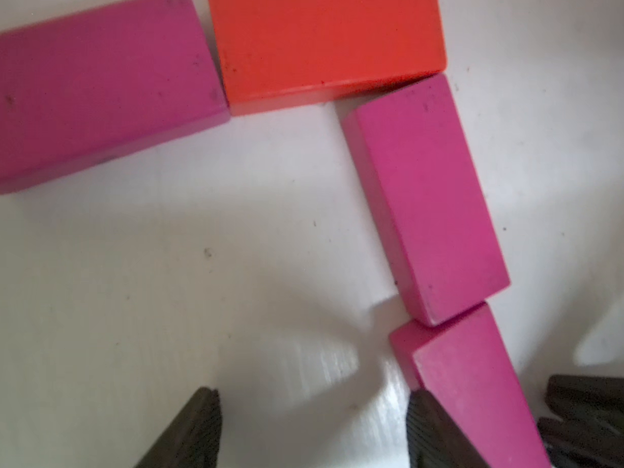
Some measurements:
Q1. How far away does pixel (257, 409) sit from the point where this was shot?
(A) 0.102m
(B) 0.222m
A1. A

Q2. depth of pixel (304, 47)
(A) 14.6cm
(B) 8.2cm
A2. B

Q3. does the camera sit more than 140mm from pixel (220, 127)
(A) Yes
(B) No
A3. B

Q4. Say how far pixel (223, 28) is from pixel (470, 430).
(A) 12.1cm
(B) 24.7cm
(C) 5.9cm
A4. A

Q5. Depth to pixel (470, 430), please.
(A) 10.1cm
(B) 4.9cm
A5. A

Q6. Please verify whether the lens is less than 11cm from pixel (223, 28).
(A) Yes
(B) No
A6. A

